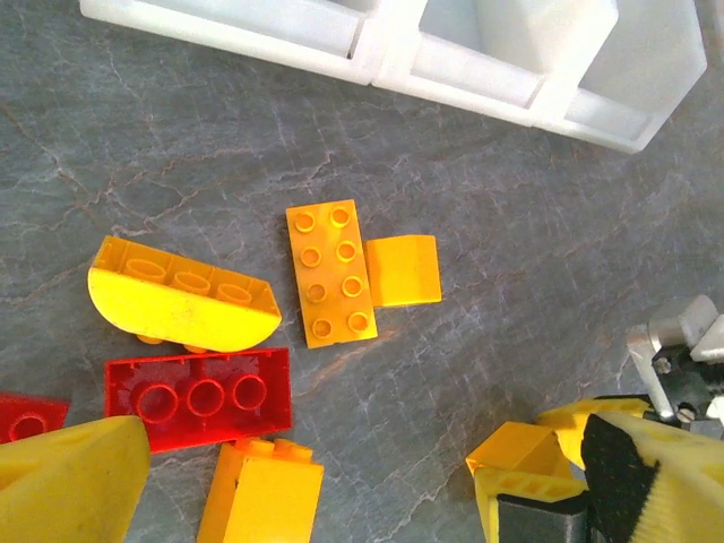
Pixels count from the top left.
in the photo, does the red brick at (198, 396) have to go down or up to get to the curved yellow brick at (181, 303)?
up

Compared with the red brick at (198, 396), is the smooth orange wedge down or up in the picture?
up

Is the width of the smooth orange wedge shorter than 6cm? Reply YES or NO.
YES

